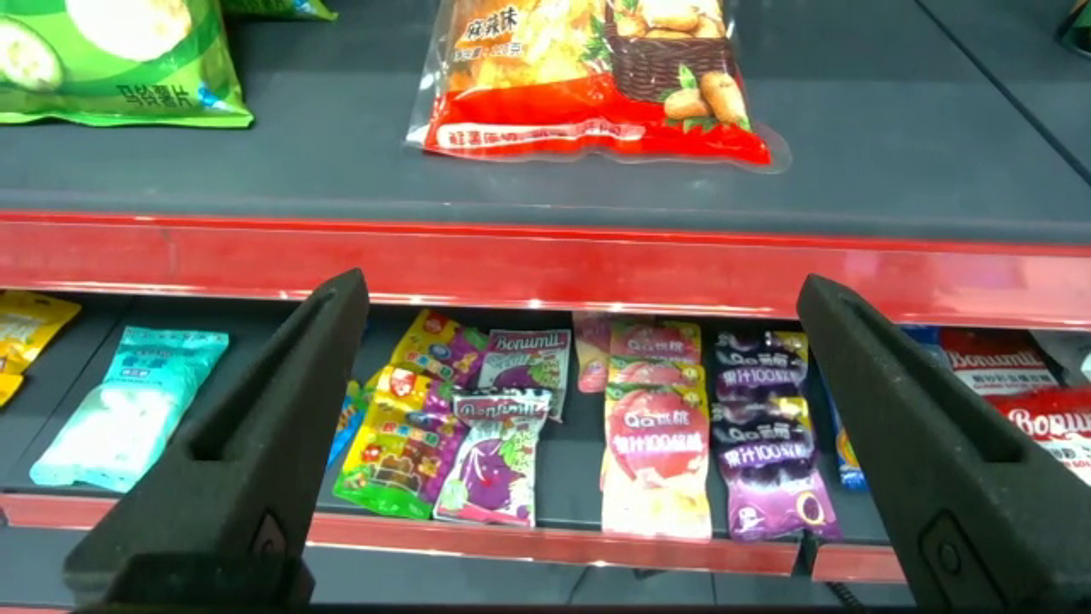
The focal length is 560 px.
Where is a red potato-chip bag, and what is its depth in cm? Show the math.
Location: (566, 77)
Edge pixels: (424, 72), (743, 86)
Span in the image = √((743 - 424)² + (86 - 72)²) = 319 px
True span ≈ 16.5 cm
Depth = focal length · true span / span in the image = 560 · 16.5 / 319 = 29.0 cm
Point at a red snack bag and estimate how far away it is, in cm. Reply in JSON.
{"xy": [994, 357], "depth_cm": 67.7}
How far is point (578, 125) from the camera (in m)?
0.287
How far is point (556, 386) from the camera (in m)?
0.667
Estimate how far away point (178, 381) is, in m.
0.661
